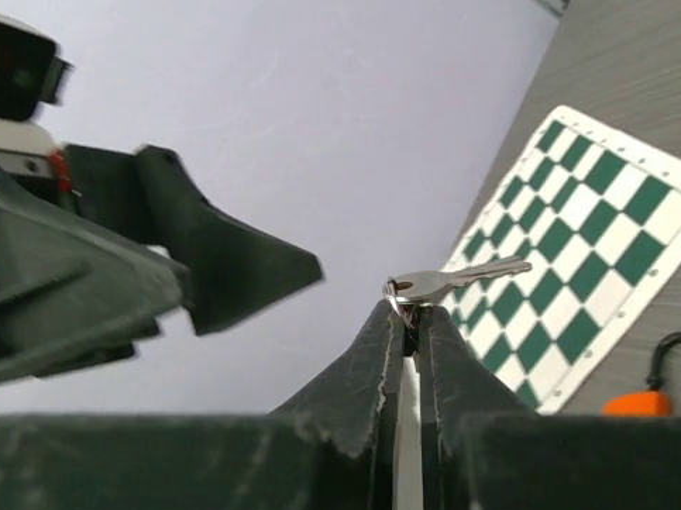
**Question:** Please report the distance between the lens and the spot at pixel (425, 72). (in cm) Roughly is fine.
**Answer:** 82 centimetres

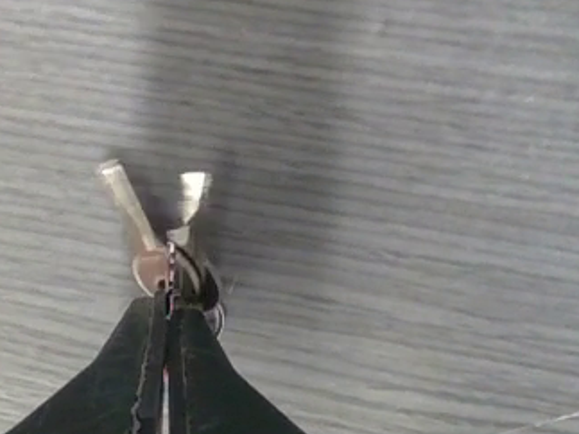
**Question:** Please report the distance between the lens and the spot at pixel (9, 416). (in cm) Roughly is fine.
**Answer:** 17 centimetres

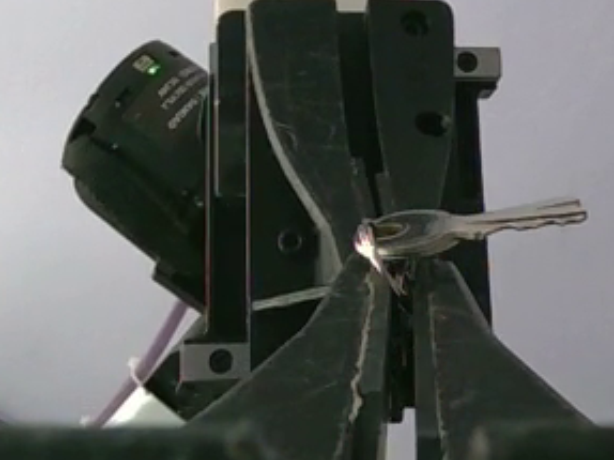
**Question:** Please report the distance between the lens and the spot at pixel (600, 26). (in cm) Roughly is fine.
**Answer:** 70 centimetres

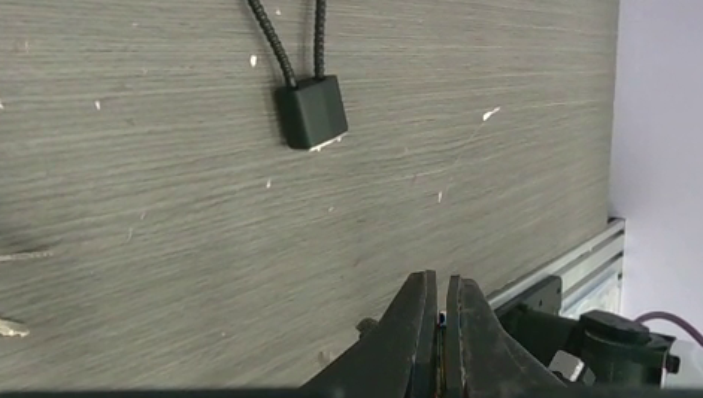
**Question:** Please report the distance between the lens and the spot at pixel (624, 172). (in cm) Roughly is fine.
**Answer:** 76 centimetres

